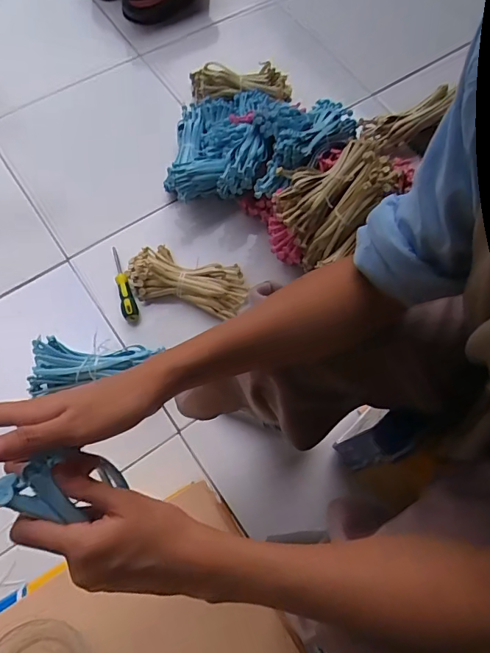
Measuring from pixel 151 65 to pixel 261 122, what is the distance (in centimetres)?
44.9

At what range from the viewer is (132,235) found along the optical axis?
2.935 feet

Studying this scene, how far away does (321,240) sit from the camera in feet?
2.505

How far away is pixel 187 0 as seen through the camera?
104.3 centimetres

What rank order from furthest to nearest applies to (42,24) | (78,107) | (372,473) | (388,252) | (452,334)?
1. (42,24)
2. (78,107)
3. (372,473)
4. (452,334)
5. (388,252)

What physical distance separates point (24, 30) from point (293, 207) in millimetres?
924

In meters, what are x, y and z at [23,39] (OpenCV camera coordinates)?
(-0.564, -0.731, 1.160)

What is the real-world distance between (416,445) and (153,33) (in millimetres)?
1050

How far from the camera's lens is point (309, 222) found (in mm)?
754

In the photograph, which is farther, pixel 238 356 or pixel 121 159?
pixel 121 159

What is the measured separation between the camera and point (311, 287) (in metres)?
0.366

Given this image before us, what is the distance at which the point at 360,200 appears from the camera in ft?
2.397

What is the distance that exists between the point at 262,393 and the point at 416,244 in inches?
7.97

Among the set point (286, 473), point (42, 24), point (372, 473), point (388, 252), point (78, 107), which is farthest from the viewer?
point (42, 24)

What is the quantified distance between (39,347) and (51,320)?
0.551 ft

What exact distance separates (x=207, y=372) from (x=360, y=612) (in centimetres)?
18.6

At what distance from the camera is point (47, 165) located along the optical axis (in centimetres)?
114.1

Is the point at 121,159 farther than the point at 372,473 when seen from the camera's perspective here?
Yes

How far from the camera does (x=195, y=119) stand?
0.914 meters

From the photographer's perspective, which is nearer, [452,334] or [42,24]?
[452,334]

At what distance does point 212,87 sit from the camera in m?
0.951

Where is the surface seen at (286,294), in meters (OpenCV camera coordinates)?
(0.033, -0.025, 0.361)

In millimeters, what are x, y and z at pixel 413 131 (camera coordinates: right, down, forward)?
(343, -397, 926)
